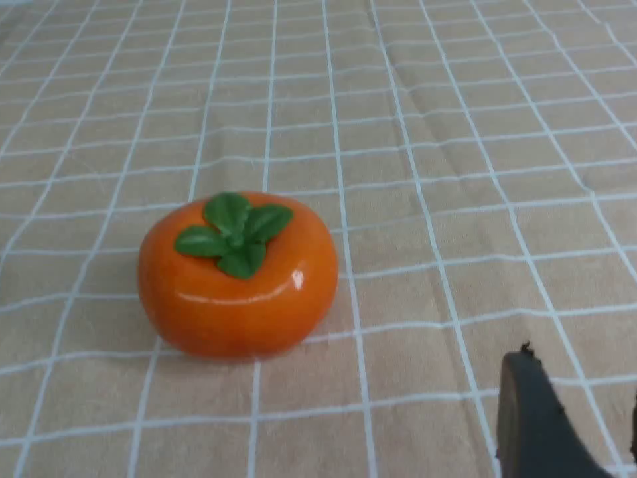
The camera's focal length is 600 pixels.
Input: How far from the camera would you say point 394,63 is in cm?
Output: 55.6
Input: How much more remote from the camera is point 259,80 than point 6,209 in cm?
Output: 14.1
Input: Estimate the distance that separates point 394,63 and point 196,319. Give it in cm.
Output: 38.5
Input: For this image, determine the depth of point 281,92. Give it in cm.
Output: 52.6
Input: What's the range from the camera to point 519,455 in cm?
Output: 8.1
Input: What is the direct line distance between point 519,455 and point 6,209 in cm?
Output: 40.7
